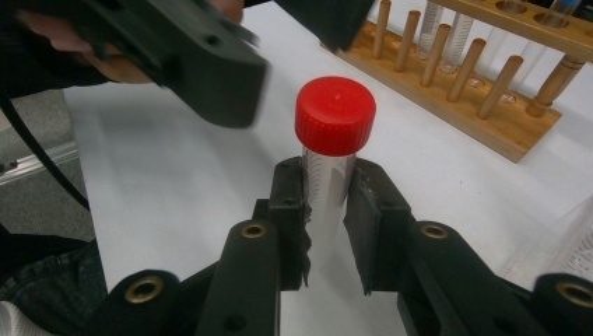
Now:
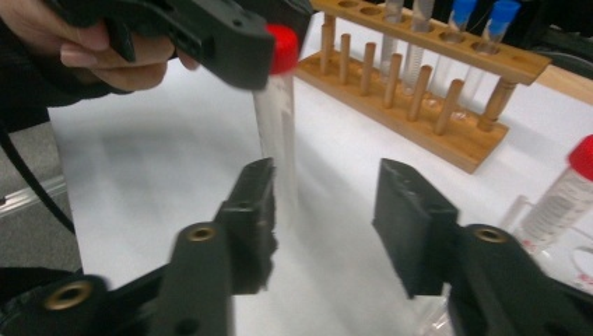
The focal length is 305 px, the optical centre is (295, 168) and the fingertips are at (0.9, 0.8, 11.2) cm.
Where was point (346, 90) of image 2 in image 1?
[378, 64]
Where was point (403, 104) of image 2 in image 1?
[442, 82]
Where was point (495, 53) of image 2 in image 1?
[564, 27]
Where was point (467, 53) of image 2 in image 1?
[529, 26]
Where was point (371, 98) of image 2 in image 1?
[407, 74]
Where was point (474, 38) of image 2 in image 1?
[539, 9]
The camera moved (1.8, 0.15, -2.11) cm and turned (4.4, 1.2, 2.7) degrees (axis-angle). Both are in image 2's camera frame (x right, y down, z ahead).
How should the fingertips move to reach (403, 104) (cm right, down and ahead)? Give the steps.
In image 1: (442, 82)
Lens distortion: small
Without the rotation = (442, 82) rotated by (-4.4, -1.2, -2.7) degrees = (428, 101)
Disparity in x = 428 − 403 = 25 px
Pixels from centre = 428 − 295 = 133 px
Depth = (focal length × move right − pixels from centre × move ahead) ÷ disparity = (305 × 1.8 − 133 × (-2.11)) ÷ 25 = (549 − (-280.63)) ÷ 25 = 829.63 ÷ 25 = 33.2 cm
Right of the camera ≈ 11.9 cm
Down from the camera ≈ -7.1 cm
Offset = (right, down, depth) − fingertips = (11.9, -7.1, 33.2) − (0.9, 0.8, 11.2) = (11.0, -7.9, 22.0) cm
Would the fingertips close on that exact spot? no
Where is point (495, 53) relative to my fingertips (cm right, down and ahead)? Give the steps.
In image 1: (564, 27)
Lens distortion: small
Without the rotation = (564, 27) rotated by (-4.4, -1.2, -2.7) degrees = (538, 45)
Disparity in x = 538 − 495 = 43 px
Pixels from centre = 538 − 295 = 243 px
Depth = (focal length × move right − pixels from centre × move ahead) ÷ disparity = (305 × 1.8 − 243 × (-2.11)) ÷ 43 = (549 − (-512.73)) ÷ 43 = 1061.73 ÷ 43 = 24.7 cm
Right of the camera ≈ 16.5 cm
Down from the camera ≈ -9.4 cm
Offset = (right, down, depth) − fingertips = (16.5, -9.4, 24.7) − (0.9, 0.8, 11.2) = (15.6, -10.2, 13.5) cm
Would the fingertips close on that exact spot? no
